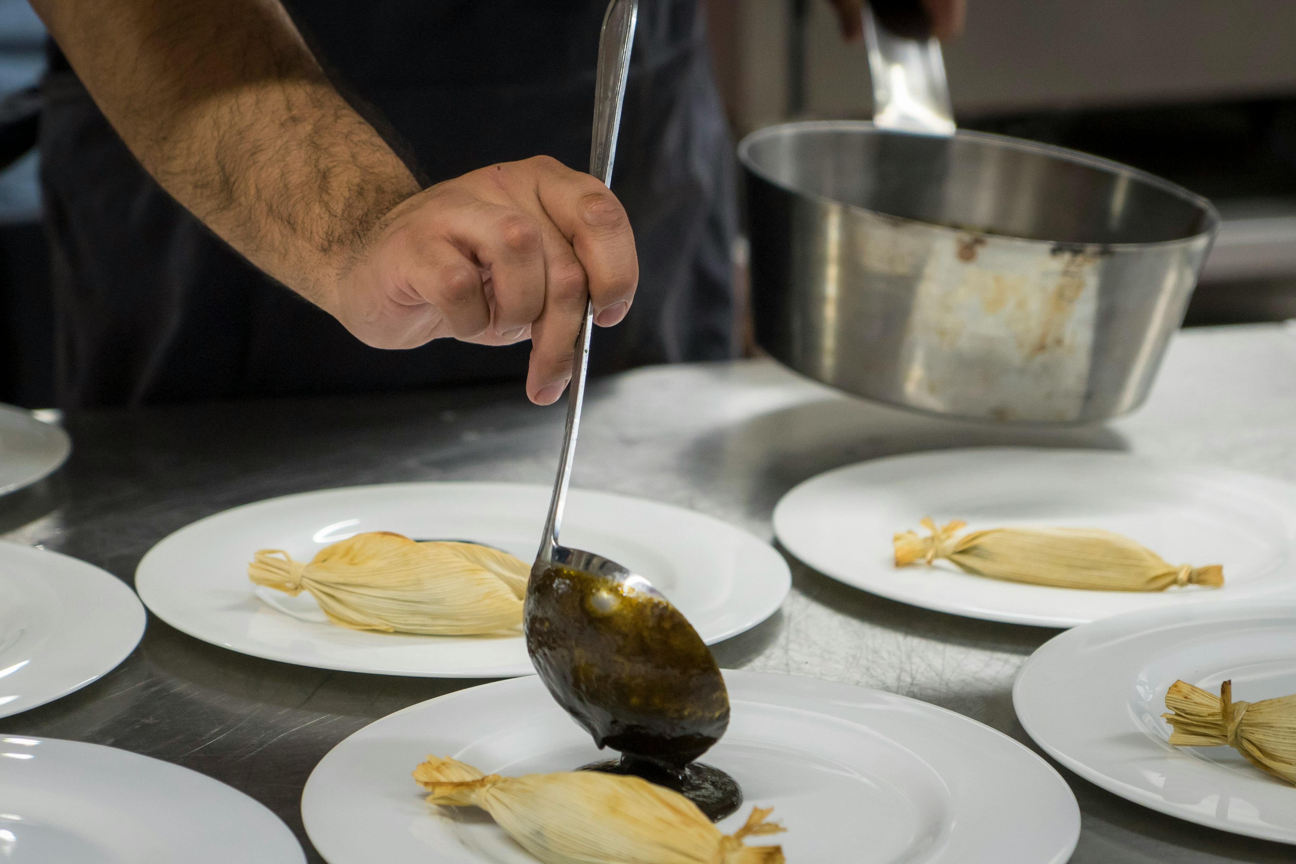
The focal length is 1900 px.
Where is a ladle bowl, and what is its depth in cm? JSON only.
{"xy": [622, 658], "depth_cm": 60.4}
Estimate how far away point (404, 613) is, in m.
0.69
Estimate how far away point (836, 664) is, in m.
0.70
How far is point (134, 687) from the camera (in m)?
0.68
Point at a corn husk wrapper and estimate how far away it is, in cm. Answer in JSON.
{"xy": [1051, 557], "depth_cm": 75.6}
